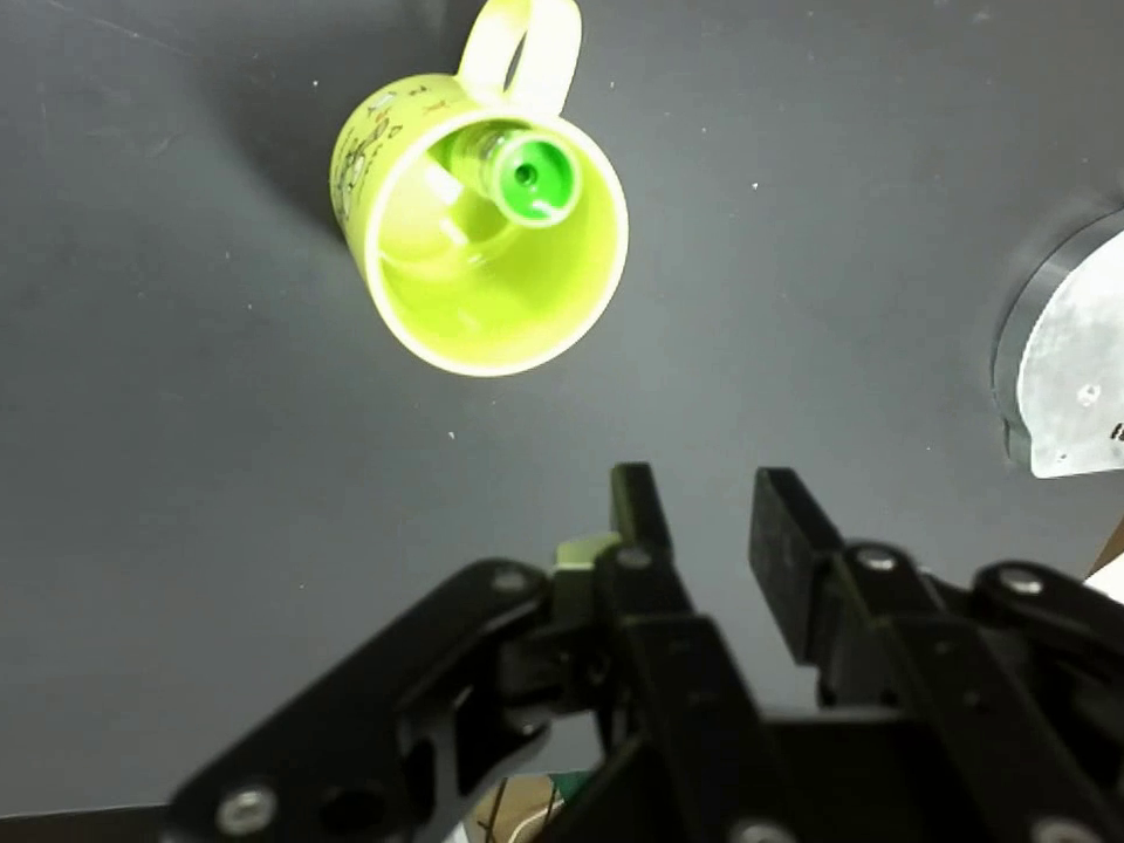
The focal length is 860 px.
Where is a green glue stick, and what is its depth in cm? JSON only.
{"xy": [512, 162], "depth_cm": 25.3}
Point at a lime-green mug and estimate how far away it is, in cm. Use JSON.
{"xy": [491, 276], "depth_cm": 34.1}
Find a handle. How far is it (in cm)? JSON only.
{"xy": [543, 95], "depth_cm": 26.7}
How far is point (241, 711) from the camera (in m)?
0.44
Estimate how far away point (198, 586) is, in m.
0.40
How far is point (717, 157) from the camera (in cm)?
38.9
